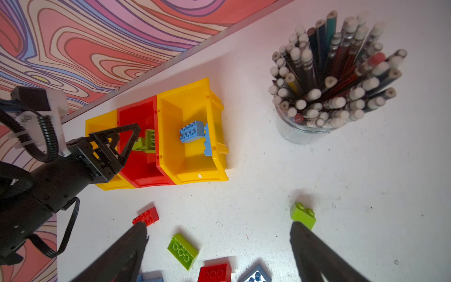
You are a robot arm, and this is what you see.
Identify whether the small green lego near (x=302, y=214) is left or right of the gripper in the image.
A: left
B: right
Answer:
B
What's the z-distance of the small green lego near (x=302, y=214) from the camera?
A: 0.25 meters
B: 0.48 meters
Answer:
A
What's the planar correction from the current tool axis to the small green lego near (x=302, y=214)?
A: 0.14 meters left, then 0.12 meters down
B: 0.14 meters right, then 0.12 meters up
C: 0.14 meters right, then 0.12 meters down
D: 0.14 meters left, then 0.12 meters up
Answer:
C
